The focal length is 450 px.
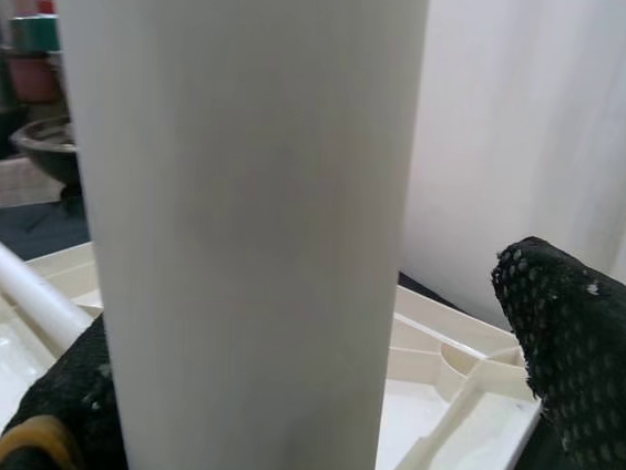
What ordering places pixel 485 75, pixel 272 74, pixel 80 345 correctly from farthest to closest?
pixel 485 75, pixel 80 345, pixel 272 74

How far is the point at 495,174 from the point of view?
43.4 centimetres

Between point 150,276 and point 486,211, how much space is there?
1.456 ft

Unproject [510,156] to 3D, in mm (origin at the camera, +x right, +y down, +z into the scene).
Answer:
(189, -74, 419)

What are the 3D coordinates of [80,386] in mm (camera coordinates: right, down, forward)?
(-32, 21, 61)

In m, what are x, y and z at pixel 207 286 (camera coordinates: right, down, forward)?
(-0.012, 0.006, 0.052)

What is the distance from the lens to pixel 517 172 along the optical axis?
41.6cm

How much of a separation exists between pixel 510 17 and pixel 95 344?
44.1 centimetres

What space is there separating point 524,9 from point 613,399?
0.413 metres

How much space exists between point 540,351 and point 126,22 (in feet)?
0.263

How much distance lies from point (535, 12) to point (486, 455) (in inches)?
14.03

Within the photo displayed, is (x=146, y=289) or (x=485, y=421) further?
(x=485, y=421)

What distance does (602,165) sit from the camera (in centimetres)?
34.0

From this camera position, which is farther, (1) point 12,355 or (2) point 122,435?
(1) point 12,355

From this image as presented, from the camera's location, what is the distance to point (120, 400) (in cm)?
6.1

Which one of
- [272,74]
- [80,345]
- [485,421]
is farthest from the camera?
[485,421]

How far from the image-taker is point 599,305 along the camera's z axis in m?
0.069

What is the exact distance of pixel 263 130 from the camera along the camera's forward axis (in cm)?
4.7

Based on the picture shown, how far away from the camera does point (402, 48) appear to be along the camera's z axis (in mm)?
50

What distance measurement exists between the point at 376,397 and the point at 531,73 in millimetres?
406

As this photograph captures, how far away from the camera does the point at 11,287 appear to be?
0.397 m

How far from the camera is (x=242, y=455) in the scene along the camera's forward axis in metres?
0.058

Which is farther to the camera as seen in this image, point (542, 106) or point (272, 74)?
point (542, 106)
